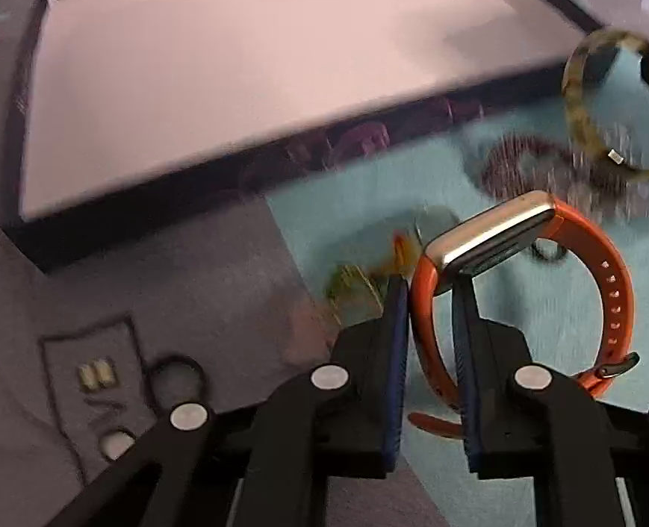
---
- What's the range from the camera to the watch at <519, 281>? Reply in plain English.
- The camera is separated from the watch at <519, 281> by 6 inches.
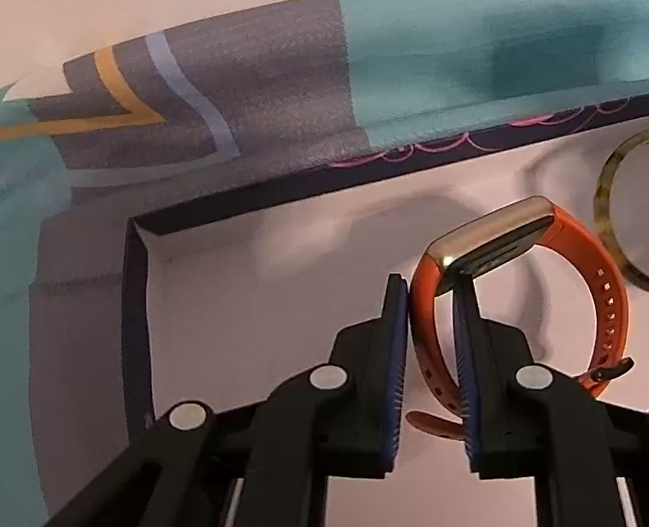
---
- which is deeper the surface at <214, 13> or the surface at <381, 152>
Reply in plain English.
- Of the surface at <214, 13> and the surface at <381, 152>, the one farther from the camera is the surface at <214, 13>.
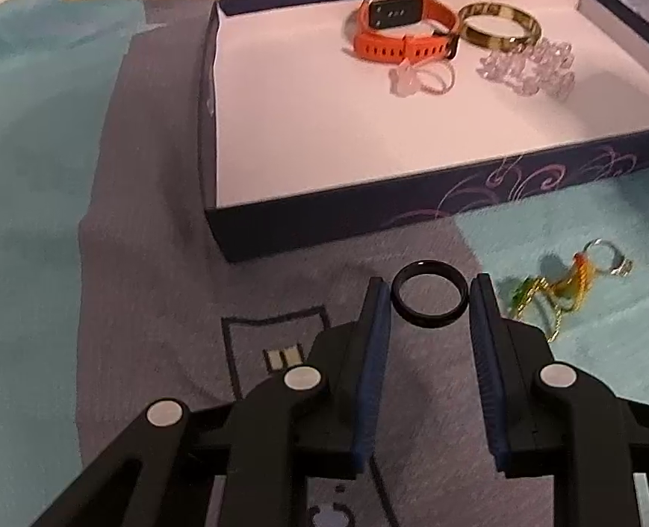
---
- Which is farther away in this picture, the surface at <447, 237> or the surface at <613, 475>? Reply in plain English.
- Given the surface at <447, 237> and the surface at <613, 475>, the farther one from the lens is the surface at <447, 237>.
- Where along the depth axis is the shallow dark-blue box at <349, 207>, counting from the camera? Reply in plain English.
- The camera is separated from the shallow dark-blue box at <349, 207> by 7 inches.
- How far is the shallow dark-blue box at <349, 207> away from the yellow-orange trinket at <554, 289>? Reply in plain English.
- The distance from the shallow dark-blue box at <349, 207> to the yellow-orange trinket at <554, 289> is 3 inches.
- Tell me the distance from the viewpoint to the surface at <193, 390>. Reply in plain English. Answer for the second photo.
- The camera is separated from the surface at <193, 390> by 6 inches.
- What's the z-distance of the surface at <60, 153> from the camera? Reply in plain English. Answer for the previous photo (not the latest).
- The z-distance from the camera to the surface at <60, 153> is 9 inches.
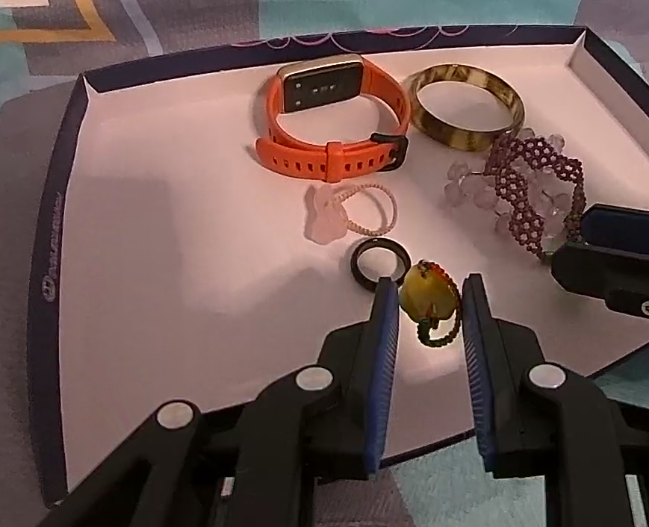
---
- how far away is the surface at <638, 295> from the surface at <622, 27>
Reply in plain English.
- The real-world distance between the surface at <622, 27> and the surface at <638, 295> is approximately 13 inches.
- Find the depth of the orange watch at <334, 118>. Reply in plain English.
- From the viewpoint of this photo, the orange watch at <334, 118> is 8 inches away.
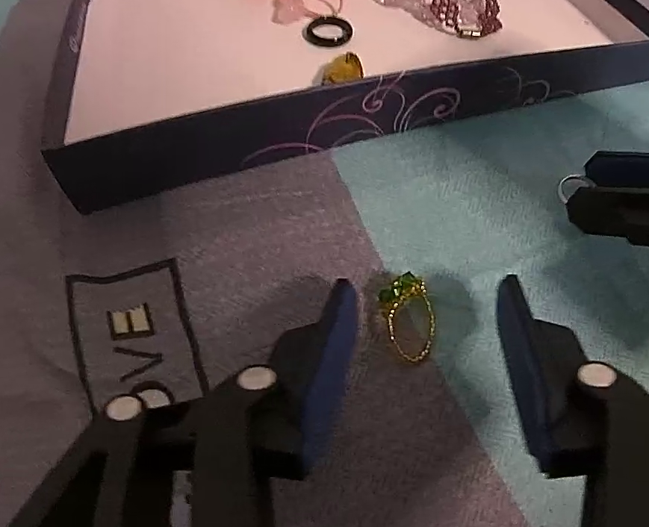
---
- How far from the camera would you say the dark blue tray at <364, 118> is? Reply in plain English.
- The dark blue tray at <364, 118> has a depth from the camera of 6 inches.
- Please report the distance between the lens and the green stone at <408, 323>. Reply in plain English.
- Along the camera's viewing axis, the green stone at <408, 323> is 5 inches out.
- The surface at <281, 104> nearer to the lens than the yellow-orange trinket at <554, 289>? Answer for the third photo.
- Nope.
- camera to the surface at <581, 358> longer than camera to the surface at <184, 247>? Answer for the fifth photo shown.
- Nope.
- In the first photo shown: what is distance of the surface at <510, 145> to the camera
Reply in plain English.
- The range from the camera to the surface at <510, 145> is 7 inches.
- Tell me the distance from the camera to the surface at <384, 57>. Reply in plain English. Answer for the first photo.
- From the lens, the surface at <384, 57> is about 8 inches away.
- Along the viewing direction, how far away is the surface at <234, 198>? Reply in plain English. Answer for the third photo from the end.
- The estimated depth of the surface at <234, 198> from the camera is 8 inches.
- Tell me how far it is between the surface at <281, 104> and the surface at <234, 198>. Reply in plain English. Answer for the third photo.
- Measured in 3D, the distance from the surface at <281, 104> to the surface at <234, 198> is 3 inches.
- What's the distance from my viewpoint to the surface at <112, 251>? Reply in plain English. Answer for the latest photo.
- The camera sees the surface at <112, 251> at a depth of 6 inches.
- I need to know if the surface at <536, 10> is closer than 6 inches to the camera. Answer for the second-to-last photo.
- Nope.
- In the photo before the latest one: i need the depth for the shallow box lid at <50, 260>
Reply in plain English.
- The camera sees the shallow box lid at <50, 260> at a depth of 6 inches.
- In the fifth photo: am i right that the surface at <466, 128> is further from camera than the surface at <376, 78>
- Yep.
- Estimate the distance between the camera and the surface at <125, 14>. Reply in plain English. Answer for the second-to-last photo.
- The distance from the camera to the surface at <125, 14> is 9 inches.
